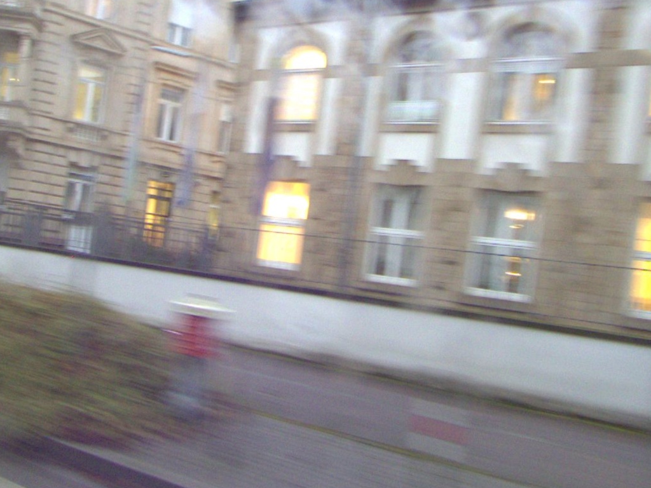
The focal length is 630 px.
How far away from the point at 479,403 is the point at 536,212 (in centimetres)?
726

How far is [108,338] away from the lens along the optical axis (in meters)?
5.44

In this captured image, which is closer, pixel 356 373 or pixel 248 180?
pixel 356 373

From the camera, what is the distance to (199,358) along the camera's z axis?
17.4 ft

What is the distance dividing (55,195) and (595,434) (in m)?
20.8

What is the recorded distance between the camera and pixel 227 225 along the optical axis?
16891 mm

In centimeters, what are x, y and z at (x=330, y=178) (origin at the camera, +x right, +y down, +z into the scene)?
(11, -156, 1571)

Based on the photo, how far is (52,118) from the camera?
74.4ft

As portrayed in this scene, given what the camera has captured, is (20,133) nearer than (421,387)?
No

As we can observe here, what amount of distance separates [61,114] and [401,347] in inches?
751

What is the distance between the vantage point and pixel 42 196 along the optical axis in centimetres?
2252

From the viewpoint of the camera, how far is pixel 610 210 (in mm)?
13292

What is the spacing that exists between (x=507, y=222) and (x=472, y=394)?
22.7ft

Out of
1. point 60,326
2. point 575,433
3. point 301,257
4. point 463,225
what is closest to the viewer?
point 60,326

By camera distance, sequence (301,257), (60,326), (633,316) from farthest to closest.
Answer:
(301,257)
(633,316)
(60,326)

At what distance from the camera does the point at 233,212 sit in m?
16.9

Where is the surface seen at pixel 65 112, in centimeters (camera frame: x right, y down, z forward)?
(-984, -480, 2302)

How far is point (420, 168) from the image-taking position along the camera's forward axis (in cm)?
1494

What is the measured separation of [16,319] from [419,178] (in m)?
10.8

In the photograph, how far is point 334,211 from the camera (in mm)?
15651

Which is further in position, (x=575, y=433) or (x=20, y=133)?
(x=20, y=133)

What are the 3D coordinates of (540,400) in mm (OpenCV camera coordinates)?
(2533, 1804, 7769)

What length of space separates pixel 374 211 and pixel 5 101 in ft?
46.8
